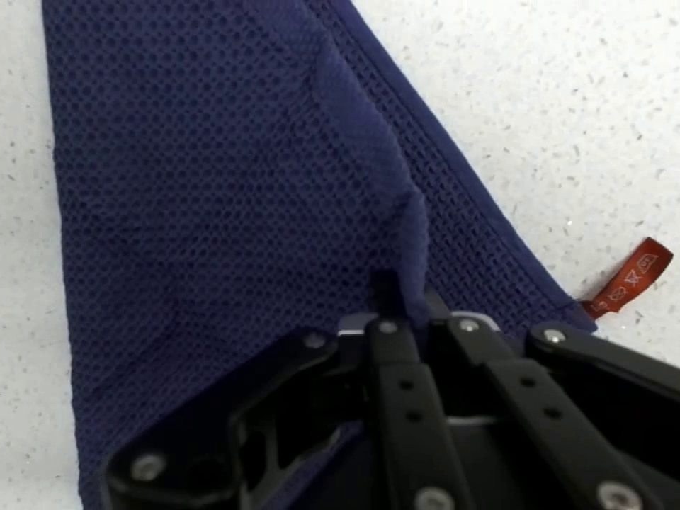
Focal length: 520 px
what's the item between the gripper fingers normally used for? Wiping or drying things
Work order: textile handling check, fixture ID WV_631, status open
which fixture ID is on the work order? WV_631
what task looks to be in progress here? Gripping a cloth, maybe to fold or move it
The blue towel at 215,184 and the point at 31,151: which one is nearer to the camera? the blue towel at 215,184
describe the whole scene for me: A black two-finger gripper is pinching a fold of dark blue, waffle-textured cloth. The cloth lies on a white speckled surface, and a small reddish tag with care symbols sticks out from one corner.
